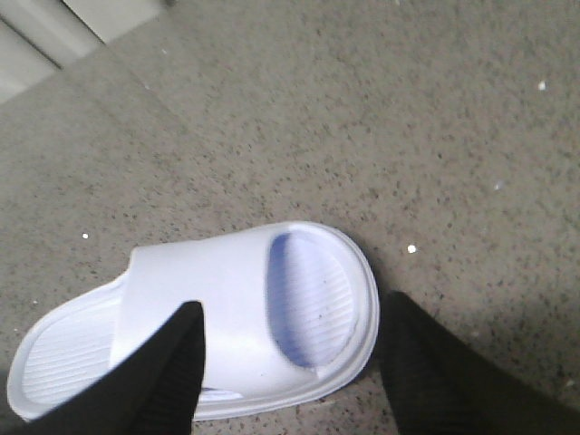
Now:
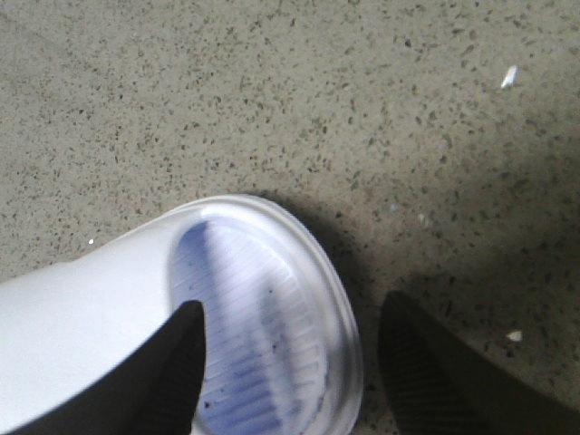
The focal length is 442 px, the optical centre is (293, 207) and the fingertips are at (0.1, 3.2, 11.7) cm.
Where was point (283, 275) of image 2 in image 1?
[337, 271]
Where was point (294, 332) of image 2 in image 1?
[336, 305]
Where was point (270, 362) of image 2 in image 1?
[316, 324]
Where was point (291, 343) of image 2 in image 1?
[333, 311]
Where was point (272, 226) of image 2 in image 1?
[336, 239]
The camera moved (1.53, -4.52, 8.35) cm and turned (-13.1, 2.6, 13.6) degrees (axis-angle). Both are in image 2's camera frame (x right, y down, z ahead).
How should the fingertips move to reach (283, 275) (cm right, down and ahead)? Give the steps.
In image 1: (337, 271)
Lens distortion: small
Corrected for the turn = (337, 271) rotated by (13.1, -2.6, -13.6) degrees = (319, 161)
Shift in y = 161 − 275 = -114 px
Pixels from centre = 161 − 207 = -46 px
Depth = (focal length × move down − pixels from centre × move ahead) / shift = (442 × (-4.52) − (-46) × 8.35) / (-114) = (-1997.84 − (-384.1)) / (-114) = -1613.74 / (-114) = 14.2 cm
Right of the camera = (x − centre x) × depth / focal length = (283 − 293) × 14.2 / 442 = -0.3 cm
Down from the camera = (y − centre y) × depth / focal length = (275 − 207) × 14.2 / 442 = 2.2 cm
From the fingertips = (right, down, depth) − fingertips = (-0.3, 2.2, 14.2) − (0.1, 3.2, 11.7) = (-0.4, -1.0, 2.5) cm
If I closed now, would that point be between the fingertips? no
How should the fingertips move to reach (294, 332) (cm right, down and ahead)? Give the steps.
In image 1: (336, 305)
Lens distortion: small
Corrected for the turn = (336, 305) rotated by (13.1, -2.6, -13.6) degrees = (325, 193)
Shift in y = 193 − 332 = -139 px
Pixels from centre = 193 − 207 = -14 px
Depth = (focal length × move down − pixels from centre × move ahead) / shift = (442 × (-4.52) − (-14) × 8.35) / (-139) = (-1997.84 − (-116.9)) / (-139) = -1880.94 / (-139) = 13.5 cm
Right of the camera = (x − centre x) × depth / focal length = (294 − 293) × 13.5 / 442 = 0.0 cm
Down from the camera = (y − centre y) × depth / focal length = (332 − 207) × 13.5 / 442 = 3.8 cm
From the fingertips = (right, down, depth) − fingertips = (0.0, 3.8, 13.5) − (0.1, 3.2, 11.7) = (-0.1, 0.6, 1.8) cm
If I closed now, would that point be between the fingertips? maybe
